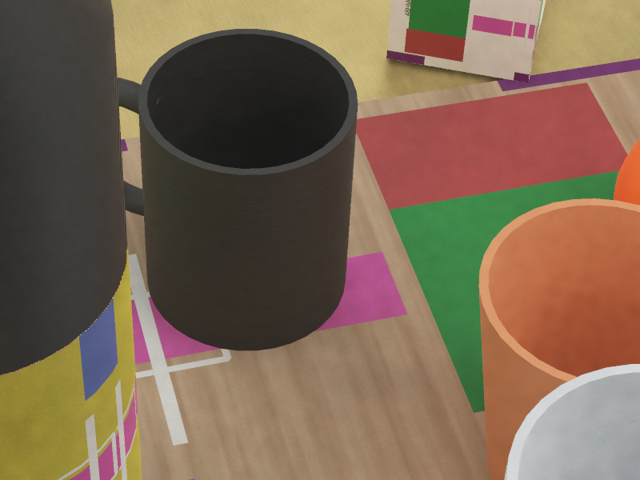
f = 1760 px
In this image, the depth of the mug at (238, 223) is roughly twenty-three inches.
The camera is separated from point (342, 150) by twenty-three inches.
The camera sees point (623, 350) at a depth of twenty-four inches.
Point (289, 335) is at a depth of twenty-five inches.
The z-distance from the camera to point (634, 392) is twenty inches.
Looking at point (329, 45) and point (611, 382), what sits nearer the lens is point (611, 382).
